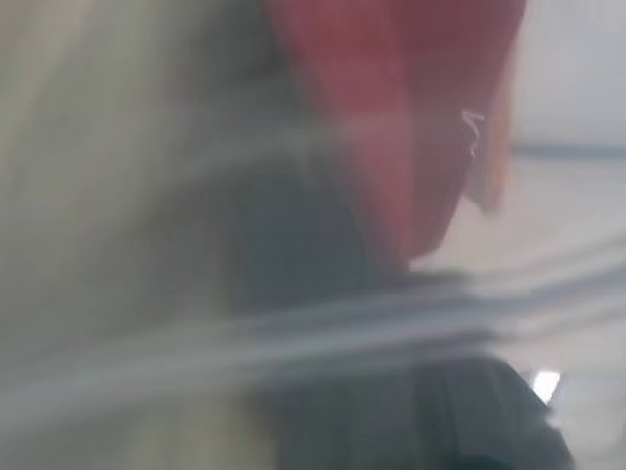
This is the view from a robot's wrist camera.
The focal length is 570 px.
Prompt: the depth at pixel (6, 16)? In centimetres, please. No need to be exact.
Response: 16cm

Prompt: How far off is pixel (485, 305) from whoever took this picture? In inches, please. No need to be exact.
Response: 6in

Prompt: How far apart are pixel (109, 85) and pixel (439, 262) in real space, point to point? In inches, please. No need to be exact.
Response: 4in

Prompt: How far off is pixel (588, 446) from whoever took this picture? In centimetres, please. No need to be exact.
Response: 13cm

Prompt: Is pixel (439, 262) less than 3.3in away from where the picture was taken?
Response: No

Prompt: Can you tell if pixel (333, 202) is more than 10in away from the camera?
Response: No

